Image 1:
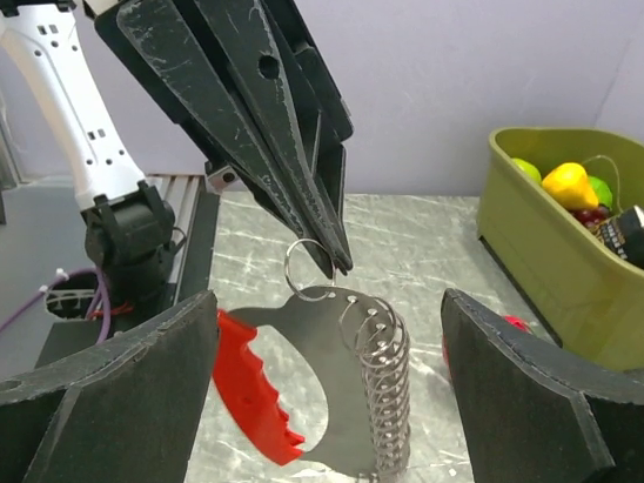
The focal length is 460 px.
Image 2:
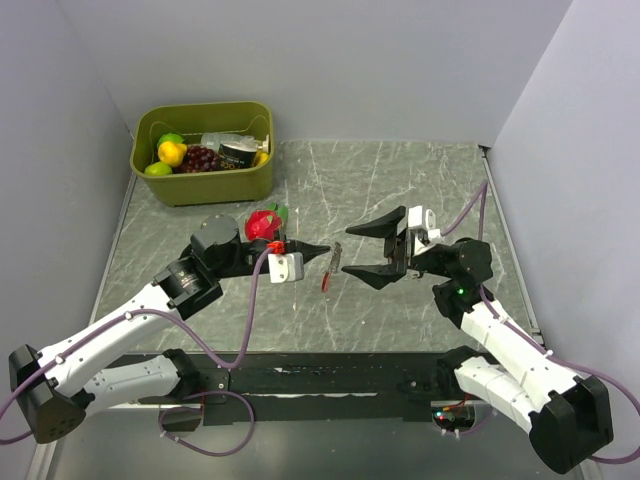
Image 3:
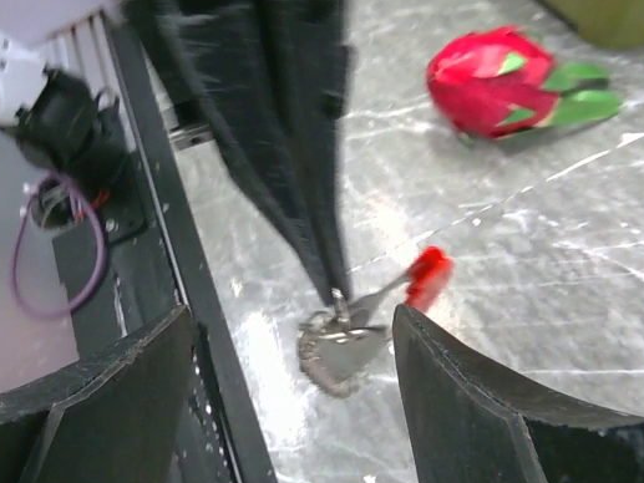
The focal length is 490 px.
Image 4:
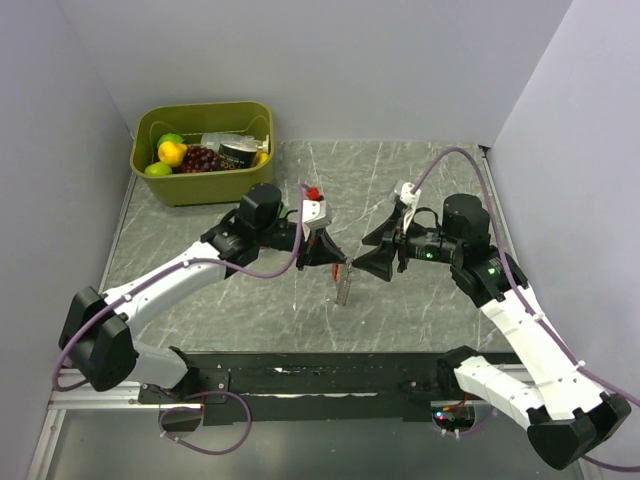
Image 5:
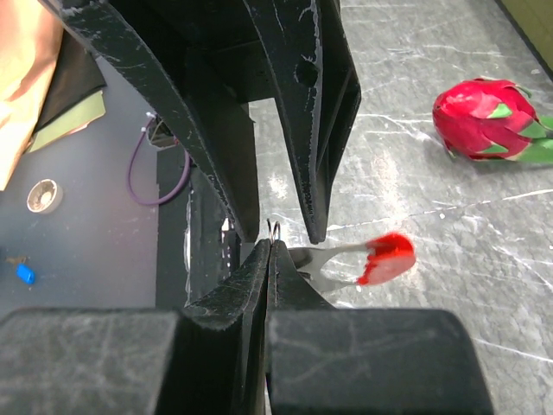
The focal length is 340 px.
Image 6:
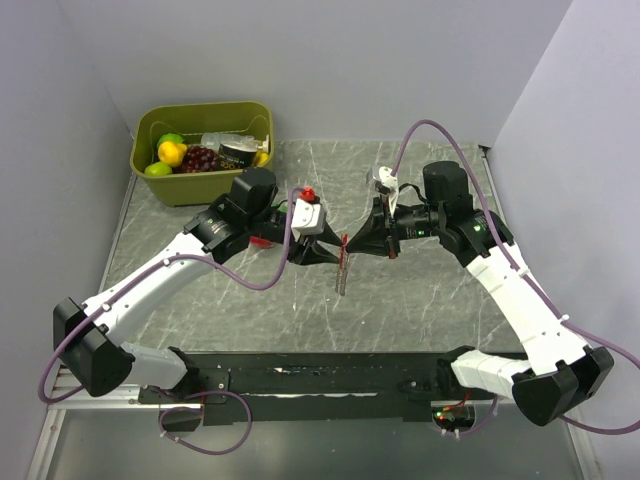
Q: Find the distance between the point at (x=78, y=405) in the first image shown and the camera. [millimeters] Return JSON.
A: {"estimate_mm": 74}
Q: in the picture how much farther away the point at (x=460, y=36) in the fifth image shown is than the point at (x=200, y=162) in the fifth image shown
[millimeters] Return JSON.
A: {"estimate_mm": 383}
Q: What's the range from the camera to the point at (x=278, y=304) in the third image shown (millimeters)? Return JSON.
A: {"estimate_mm": 467}
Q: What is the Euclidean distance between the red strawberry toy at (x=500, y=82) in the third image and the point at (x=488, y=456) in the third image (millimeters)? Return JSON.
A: {"estimate_mm": 404}
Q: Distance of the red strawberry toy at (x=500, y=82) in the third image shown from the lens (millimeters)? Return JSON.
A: {"estimate_mm": 418}
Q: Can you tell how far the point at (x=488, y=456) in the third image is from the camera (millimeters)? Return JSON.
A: {"estimate_mm": 71}
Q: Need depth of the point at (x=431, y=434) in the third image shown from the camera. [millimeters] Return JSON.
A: {"estimate_mm": 104}
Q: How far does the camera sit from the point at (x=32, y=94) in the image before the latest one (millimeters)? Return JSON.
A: {"estimate_mm": 706}
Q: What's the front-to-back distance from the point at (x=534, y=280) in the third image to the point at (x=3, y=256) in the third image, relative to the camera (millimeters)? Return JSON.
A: {"estimate_mm": 137}
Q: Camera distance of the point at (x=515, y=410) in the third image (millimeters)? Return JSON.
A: {"estimate_mm": 72}
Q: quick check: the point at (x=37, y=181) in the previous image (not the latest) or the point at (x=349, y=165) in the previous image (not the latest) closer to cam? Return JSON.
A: {"estimate": "point at (x=349, y=165) in the previous image (not the latest)"}
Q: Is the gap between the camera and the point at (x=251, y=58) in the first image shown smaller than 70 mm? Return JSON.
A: {"estimate": false}
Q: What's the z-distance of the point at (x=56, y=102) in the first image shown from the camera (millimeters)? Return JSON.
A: {"estimate_mm": 460}
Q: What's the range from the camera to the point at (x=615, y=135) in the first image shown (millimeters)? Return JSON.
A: {"estimate_mm": 730}
